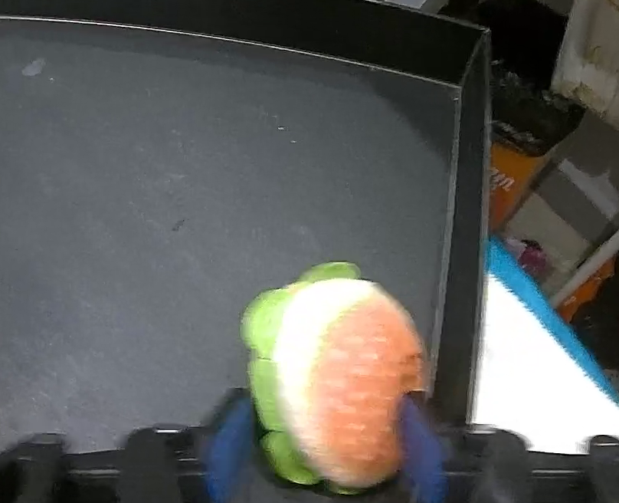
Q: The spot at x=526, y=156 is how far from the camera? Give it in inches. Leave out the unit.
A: 22.8
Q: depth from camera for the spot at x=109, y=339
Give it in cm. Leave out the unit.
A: 17.7
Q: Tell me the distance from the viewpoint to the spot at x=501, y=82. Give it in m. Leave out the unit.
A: 0.527
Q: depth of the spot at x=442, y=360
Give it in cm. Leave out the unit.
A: 17.4
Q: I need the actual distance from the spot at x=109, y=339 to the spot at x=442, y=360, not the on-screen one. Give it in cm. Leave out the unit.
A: 10.8
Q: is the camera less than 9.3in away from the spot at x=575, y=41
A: no
